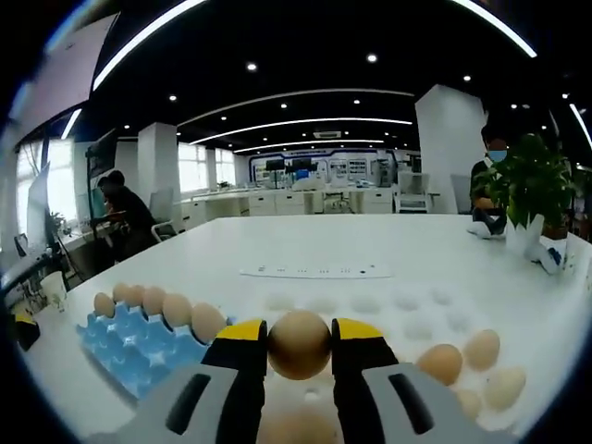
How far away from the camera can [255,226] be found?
0.790 metres

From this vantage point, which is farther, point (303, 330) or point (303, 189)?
point (303, 189)

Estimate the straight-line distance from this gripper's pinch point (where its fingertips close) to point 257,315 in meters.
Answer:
0.107

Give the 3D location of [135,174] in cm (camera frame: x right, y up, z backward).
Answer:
(-368.3, 124.8, -311.2)

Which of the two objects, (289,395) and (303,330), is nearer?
(303,330)

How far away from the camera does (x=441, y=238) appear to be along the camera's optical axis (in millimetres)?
488

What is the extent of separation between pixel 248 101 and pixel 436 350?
4441 mm

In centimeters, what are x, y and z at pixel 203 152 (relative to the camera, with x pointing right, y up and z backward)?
(-310.1, 250.6, -540.7)

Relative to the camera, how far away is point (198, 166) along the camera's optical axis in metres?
5.349

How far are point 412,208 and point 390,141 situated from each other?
344.8cm

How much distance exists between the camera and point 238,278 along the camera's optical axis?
357 millimetres

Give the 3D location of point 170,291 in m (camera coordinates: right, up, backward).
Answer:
(-0.244, -0.118, -0.299)

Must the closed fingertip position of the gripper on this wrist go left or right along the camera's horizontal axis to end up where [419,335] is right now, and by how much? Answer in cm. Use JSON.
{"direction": "right", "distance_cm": 11.0}

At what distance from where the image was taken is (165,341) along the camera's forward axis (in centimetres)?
14.4

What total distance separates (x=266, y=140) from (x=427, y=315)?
5590 mm

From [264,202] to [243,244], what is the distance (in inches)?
84.72

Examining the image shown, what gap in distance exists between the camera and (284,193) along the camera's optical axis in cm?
258.0

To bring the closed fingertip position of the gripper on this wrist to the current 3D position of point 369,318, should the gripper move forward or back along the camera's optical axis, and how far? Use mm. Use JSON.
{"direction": "forward", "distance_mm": 61}

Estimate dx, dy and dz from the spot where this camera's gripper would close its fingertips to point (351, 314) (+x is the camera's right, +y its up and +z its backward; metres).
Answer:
(0.048, -0.041, -0.074)

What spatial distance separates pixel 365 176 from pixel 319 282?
5.243 metres

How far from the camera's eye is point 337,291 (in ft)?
0.977

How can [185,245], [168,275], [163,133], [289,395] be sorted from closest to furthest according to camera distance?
[289,395], [168,275], [185,245], [163,133]

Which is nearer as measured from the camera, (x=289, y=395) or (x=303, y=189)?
(x=289, y=395)

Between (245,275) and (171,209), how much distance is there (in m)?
1.741

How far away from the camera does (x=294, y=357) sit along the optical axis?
87mm

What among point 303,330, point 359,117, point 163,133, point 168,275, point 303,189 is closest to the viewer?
point 303,330

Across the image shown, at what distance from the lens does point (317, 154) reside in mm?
4956
